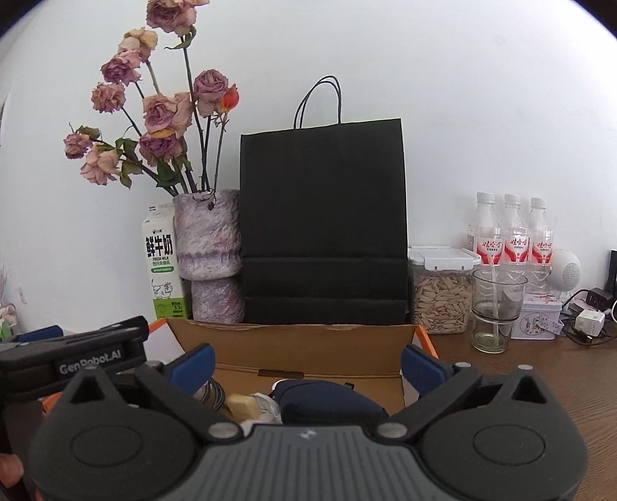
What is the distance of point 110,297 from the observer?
0.677 metres

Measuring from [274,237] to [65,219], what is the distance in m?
0.775

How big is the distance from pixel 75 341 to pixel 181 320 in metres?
0.239

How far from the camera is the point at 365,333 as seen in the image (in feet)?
0.993

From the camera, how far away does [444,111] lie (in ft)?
1.336

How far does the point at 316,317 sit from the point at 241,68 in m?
0.503

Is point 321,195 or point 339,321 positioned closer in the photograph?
point 321,195

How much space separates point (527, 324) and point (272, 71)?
630 millimetres

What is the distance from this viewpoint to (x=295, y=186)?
40.0 centimetres

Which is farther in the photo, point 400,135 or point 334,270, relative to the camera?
point 334,270

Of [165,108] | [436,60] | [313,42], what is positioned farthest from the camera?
[313,42]

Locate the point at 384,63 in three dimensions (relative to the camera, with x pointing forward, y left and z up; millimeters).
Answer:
(403, -138, 395)

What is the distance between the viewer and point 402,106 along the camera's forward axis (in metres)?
0.422

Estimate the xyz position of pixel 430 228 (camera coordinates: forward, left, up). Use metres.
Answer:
(0.469, -0.213, 0.088)

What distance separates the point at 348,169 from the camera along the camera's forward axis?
1.228 ft

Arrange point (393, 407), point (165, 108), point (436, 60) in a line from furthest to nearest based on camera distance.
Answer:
point (436, 60)
point (165, 108)
point (393, 407)

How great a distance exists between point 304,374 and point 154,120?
0.391 metres

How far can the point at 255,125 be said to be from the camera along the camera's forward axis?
47.9 centimetres

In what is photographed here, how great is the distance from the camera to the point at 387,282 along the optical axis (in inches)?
15.53

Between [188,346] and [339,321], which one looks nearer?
[188,346]

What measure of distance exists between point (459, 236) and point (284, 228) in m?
0.308

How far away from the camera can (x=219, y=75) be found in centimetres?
31.1

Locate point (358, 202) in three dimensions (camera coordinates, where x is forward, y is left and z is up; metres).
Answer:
(0.380, -0.066, 0.104)
